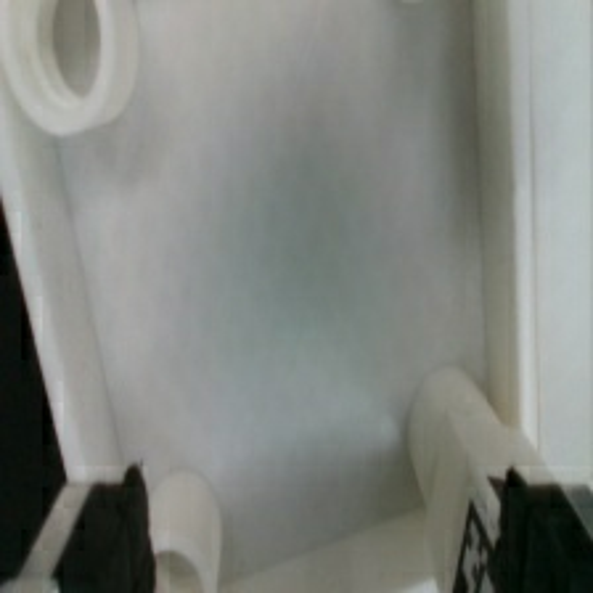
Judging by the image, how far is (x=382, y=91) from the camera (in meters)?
0.155

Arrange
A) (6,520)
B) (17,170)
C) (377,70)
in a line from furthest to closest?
(6,520)
(377,70)
(17,170)

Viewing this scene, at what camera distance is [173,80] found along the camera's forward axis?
150 millimetres

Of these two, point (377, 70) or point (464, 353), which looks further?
point (464, 353)

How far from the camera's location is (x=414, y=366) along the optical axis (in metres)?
0.174

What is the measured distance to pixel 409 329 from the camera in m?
0.171

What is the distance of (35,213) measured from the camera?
0.134 meters

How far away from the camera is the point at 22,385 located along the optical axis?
16.5 cm

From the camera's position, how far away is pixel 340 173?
159 millimetres

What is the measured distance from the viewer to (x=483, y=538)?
4.76 inches

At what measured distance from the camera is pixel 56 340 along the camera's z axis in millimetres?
139

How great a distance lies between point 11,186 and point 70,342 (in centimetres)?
3.5

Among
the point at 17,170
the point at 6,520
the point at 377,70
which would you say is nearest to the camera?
the point at 17,170

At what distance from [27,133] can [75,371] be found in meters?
0.047

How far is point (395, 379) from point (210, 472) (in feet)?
0.265

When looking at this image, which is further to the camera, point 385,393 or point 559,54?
point 385,393

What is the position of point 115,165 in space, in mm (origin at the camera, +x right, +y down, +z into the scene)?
(-68, -26, 153)

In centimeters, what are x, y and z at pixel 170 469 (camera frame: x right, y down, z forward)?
(-5.4, 4.2, 17.5)

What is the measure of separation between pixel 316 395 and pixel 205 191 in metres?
0.064

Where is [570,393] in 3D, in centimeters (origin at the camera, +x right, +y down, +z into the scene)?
(9.8, 2.1, 15.2)

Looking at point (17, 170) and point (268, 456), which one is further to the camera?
point (268, 456)

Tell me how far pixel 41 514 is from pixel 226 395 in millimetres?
83

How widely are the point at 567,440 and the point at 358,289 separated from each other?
83 millimetres
